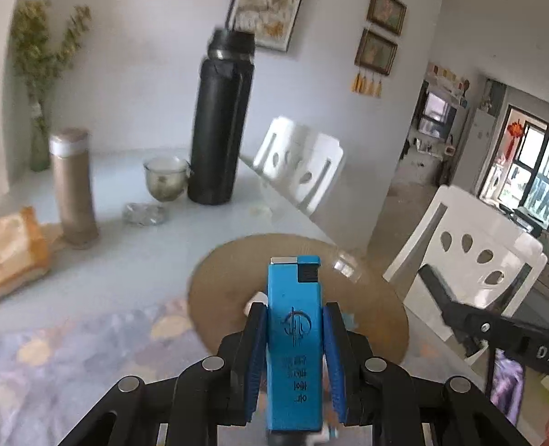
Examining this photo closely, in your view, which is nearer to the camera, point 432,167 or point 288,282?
point 288,282

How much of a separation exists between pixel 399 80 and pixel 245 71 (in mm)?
1209

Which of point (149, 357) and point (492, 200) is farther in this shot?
point (492, 200)

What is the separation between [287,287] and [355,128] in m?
1.40

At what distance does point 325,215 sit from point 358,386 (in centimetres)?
155.2

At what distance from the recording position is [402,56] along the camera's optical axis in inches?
48.02

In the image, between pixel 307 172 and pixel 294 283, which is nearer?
pixel 294 283

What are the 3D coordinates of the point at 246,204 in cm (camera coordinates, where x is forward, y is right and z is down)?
(67.1, -6.8, -4.3)

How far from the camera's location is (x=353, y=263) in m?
0.40

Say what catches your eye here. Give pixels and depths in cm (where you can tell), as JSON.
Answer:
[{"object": "slim blue rectangular plastic lighter", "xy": [295, 345], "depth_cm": 10.6}, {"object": "soft lilac patterned cloth", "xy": [22, 381]}]

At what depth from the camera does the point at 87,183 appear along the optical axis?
1.281 feet

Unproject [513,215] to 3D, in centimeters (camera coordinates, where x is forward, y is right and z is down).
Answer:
(357.7, 412.0, -20.3)

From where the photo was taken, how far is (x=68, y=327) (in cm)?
27.3

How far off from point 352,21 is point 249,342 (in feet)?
4.45

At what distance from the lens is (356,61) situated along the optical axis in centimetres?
112.6

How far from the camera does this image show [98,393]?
21.6 centimetres

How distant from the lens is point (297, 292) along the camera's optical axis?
0.12m

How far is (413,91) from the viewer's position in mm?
1399
